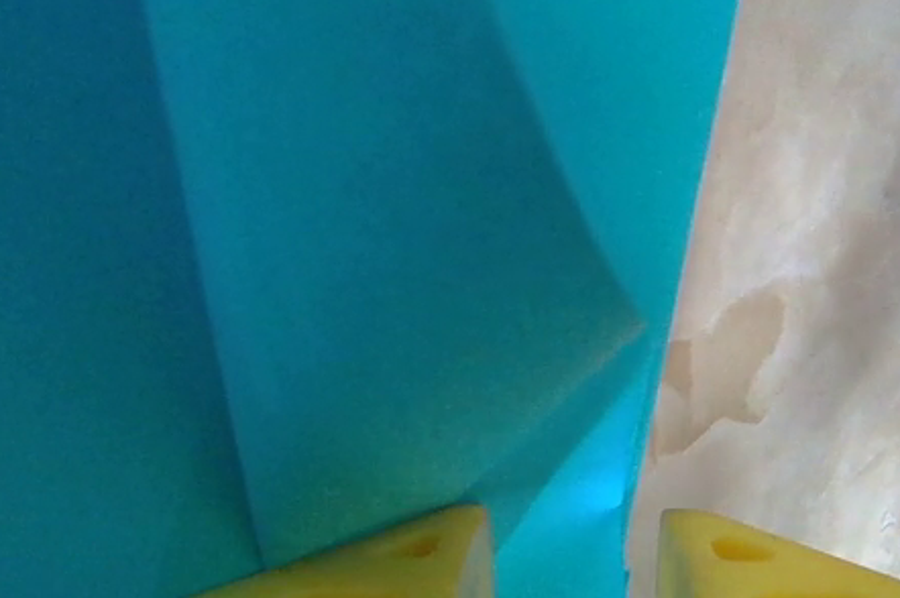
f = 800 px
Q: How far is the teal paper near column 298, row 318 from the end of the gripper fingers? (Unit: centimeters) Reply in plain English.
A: Right now, the teal paper near column 298, row 318 is 4.6 centimeters from the gripper tips.
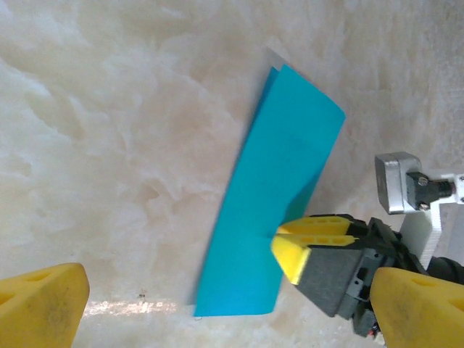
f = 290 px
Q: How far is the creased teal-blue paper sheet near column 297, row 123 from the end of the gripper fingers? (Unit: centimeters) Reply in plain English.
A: Right now, the creased teal-blue paper sheet near column 297, row 123 is 18.0 centimeters from the gripper tips.
